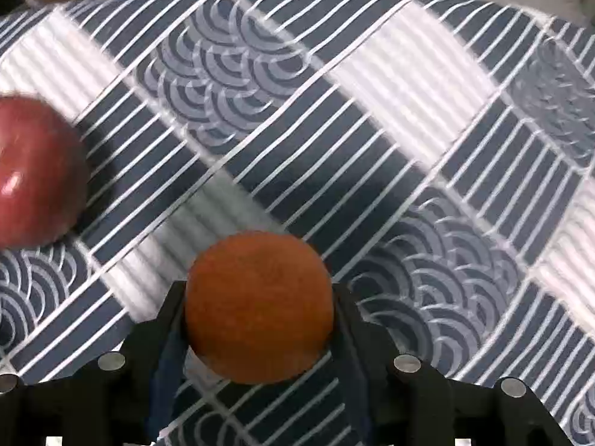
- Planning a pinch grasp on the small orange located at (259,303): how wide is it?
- roughly 1.6 inches
